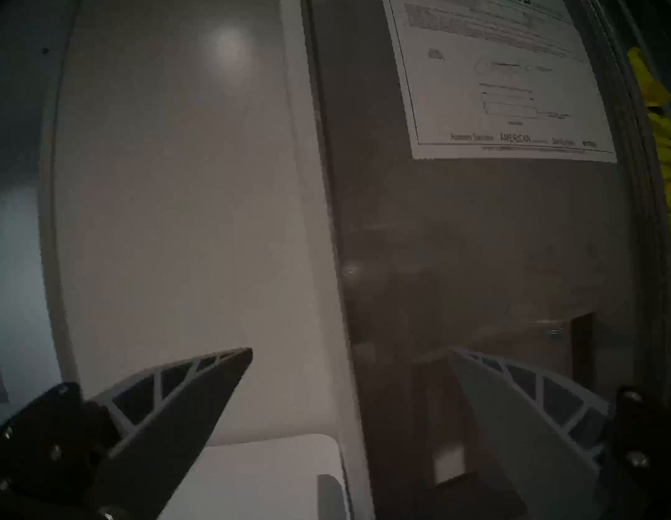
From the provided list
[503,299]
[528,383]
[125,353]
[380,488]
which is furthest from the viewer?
[125,353]

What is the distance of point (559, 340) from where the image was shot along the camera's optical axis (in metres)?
0.19

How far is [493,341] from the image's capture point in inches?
7.01

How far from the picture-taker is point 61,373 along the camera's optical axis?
45.5 centimetres

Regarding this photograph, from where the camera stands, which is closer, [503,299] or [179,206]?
[503,299]

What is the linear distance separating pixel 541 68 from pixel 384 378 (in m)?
0.26

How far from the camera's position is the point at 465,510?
169 mm

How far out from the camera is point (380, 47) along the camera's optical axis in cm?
17.0

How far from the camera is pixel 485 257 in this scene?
0.589 ft

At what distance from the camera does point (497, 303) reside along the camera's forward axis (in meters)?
0.18

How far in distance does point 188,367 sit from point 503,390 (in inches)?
3.55

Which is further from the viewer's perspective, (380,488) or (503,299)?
(503,299)

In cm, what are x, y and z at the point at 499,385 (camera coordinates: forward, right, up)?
(7.8, 4.6, -3.5)

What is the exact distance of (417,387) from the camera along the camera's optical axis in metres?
0.17

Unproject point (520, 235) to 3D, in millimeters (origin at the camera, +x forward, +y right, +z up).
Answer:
(187, 121, 17)

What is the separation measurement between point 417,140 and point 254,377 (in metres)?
0.45

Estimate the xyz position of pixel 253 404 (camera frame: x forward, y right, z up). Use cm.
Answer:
(49.1, -13.9, -24.3)

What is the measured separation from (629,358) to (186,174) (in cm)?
61.7

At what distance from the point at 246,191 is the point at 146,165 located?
6.96 inches

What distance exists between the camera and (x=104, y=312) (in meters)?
0.47

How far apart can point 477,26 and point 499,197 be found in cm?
12.7

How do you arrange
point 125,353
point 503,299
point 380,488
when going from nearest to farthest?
1. point 380,488
2. point 503,299
3. point 125,353

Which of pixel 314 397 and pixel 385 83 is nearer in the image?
pixel 385 83
